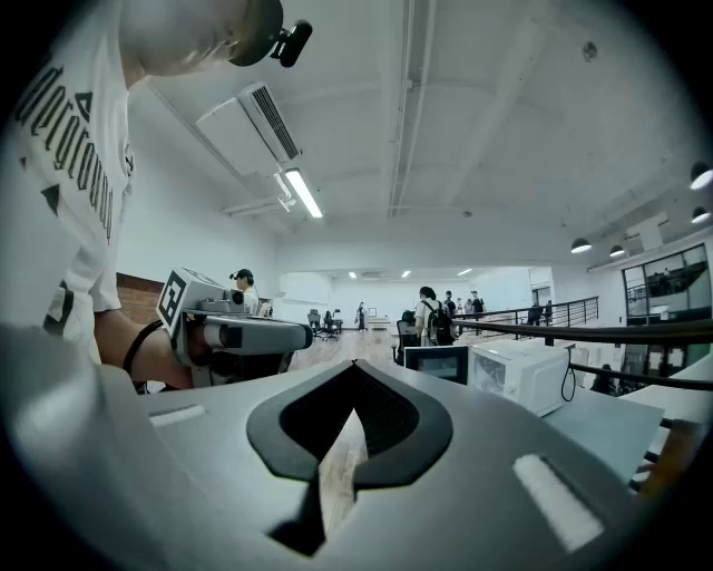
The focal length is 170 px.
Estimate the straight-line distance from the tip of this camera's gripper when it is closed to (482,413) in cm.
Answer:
8.6

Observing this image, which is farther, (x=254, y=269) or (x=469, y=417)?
(x=254, y=269)

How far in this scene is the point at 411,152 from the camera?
1.99 m

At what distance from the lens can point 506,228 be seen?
3411 mm

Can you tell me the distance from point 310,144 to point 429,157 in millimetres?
1839

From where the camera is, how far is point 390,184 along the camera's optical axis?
2.75 metres

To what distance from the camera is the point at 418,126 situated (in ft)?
5.29

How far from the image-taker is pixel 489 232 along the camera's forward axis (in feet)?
11.47

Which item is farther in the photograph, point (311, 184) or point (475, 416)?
point (311, 184)

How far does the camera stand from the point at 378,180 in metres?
2.78

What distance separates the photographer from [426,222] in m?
3.76

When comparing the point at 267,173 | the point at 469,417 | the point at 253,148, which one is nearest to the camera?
the point at 469,417

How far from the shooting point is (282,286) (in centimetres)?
418.8

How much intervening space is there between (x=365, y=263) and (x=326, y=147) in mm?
2448

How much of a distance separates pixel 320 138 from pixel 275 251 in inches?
116.09

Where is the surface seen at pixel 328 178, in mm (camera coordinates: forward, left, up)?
(2687, 543, 1740)

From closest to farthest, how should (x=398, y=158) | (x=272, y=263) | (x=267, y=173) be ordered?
(x=267, y=173), (x=398, y=158), (x=272, y=263)

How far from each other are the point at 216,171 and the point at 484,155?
4.34 meters

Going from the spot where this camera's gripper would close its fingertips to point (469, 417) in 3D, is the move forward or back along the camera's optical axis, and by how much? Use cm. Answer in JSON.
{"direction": "back", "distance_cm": 4.6}

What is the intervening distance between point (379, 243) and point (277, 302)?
2.92m

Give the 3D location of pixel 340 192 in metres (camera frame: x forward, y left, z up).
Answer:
(3.081, 0.366, 1.679)

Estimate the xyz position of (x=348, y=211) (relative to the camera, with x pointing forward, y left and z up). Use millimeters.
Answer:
(3777, 255, 1561)

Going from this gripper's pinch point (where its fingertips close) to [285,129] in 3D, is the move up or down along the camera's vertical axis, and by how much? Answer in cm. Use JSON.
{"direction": "up", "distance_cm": 143.0}

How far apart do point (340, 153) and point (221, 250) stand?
99.14 inches

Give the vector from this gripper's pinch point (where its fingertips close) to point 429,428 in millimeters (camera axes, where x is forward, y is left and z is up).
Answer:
(-48, -39, -16)

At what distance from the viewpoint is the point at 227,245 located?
2.56 m

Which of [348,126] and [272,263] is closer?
[348,126]
